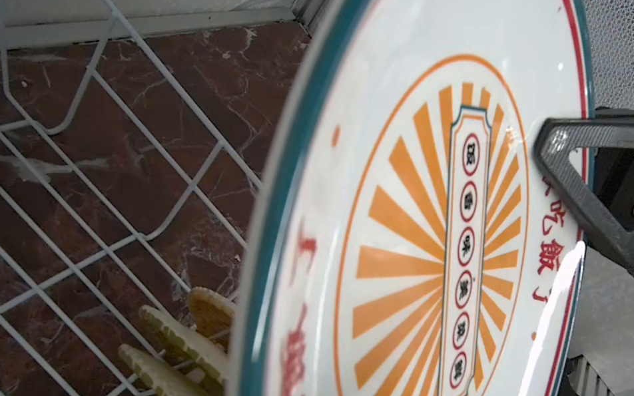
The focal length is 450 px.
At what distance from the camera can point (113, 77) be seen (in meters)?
0.498

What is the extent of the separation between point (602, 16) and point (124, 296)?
60.2cm

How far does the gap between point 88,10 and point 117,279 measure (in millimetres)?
292

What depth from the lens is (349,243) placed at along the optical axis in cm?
9.0

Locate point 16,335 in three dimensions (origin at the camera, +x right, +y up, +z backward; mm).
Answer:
(-191, -87, -335)

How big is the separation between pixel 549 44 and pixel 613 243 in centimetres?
8.9

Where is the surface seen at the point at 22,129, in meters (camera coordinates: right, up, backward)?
(-0.226, 0.047, -0.422)

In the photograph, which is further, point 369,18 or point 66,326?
point 66,326

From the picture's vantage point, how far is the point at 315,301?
7.6 cm

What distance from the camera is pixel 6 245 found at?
36.6 centimetres

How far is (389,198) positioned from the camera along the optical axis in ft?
0.340

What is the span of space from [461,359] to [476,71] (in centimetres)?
8.8

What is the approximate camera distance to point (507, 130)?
5.80 inches

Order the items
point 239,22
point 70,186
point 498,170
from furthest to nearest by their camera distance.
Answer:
point 239,22 > point 70,186 > point 498,170

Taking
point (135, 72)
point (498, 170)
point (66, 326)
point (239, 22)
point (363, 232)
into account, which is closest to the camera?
point (363, 232)

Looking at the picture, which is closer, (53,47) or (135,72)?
(53,47)

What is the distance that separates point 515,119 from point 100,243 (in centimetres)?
34.6

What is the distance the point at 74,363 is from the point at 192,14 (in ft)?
1.383

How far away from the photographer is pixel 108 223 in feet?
1.352

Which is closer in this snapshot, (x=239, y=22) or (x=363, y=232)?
(x=363, y=232)

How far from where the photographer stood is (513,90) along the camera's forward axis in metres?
0.147

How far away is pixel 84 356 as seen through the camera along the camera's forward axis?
0.348 m

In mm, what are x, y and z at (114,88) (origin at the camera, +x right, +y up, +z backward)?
(-184, 94, -491)
